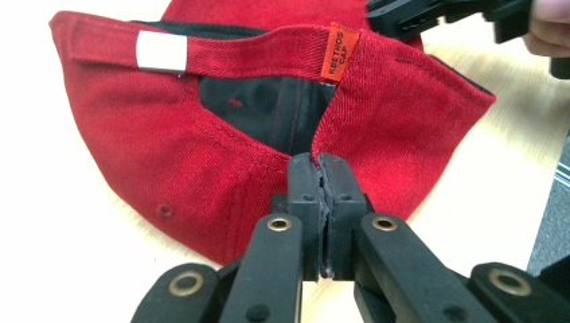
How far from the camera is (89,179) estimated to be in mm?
167

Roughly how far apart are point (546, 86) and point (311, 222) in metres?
0.29

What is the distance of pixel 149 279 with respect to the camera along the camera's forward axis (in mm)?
143

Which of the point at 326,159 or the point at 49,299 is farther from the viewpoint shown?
the point at 49,299

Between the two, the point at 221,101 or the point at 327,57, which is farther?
the point at 221,101

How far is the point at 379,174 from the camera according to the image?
0.13 meters

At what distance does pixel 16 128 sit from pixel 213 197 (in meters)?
0.15

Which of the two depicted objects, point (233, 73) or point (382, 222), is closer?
point (382, 222)

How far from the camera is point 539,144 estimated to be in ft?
0.71

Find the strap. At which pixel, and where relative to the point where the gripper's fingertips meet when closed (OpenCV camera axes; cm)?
[202, 57], offset (-5.0, -5.8, 2.8)

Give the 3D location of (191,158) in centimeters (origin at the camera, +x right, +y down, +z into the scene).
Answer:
(-4.6, -0.2, 14.2)

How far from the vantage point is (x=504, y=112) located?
0.756 feet

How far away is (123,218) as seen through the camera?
15.7 centimetres

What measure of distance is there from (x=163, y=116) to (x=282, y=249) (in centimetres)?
11.2

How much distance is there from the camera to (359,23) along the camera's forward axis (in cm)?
25.7

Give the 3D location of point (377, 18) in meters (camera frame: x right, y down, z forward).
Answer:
(0.057, -0.089, 0.180)

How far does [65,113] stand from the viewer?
19.0cm

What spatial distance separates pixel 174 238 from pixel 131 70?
0.288 ft
